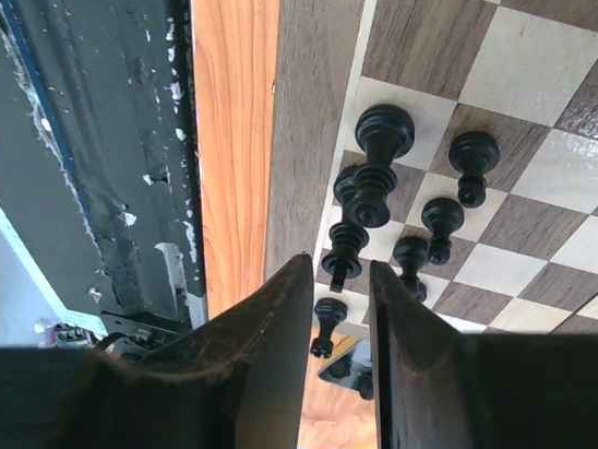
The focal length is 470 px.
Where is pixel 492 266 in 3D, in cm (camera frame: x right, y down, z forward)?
(8.1, 1.7, 18.8)

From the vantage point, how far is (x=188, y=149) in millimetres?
222

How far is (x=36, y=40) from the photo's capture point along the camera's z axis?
0.193 metres

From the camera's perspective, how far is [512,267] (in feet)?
0.610

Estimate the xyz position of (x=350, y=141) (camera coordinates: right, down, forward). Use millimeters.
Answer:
(18, -28, 157)

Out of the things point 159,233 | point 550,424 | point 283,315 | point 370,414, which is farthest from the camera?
point 370,414

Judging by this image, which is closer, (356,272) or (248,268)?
(356,272)

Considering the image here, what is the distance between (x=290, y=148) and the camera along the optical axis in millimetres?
168

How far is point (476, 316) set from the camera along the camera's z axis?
22.2 cm

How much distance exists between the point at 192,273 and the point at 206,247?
0.039 metres

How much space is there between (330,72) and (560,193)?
87 millimetres

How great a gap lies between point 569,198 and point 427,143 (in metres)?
0.053

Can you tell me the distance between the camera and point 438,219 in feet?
0.544

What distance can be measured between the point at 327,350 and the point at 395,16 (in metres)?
0.163

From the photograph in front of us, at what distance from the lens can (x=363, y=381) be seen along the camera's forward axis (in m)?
0.373

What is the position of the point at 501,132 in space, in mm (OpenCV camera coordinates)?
(62, -28, 137)

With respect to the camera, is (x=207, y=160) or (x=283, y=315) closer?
(x=283, y=315)

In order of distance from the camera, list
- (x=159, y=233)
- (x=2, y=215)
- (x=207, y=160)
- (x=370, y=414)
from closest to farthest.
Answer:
(x=207, y=160) < (x=159, y=233) < (x=2, y=215) < (x=370, y=414)

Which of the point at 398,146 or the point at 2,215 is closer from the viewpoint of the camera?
the point at 398,146

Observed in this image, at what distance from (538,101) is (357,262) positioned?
0.072 metres

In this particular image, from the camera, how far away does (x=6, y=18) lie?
18.3 cm

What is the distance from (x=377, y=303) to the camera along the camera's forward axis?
0.354ft

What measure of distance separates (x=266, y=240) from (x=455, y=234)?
86mm
